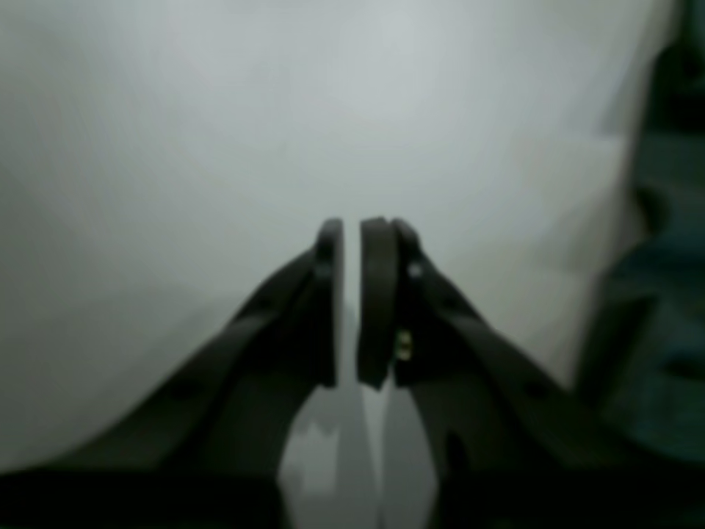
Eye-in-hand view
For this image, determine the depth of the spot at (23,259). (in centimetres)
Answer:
Approximately 17.2 cm.
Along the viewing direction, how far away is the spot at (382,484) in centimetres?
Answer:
Approximately 16.7 cm.
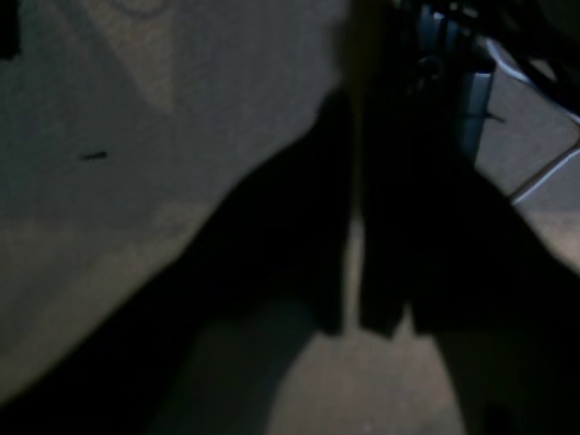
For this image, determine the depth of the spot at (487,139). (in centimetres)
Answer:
Approximately 70.3 cm.
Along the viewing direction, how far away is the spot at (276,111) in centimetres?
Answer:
Approximately 67.8 cm.
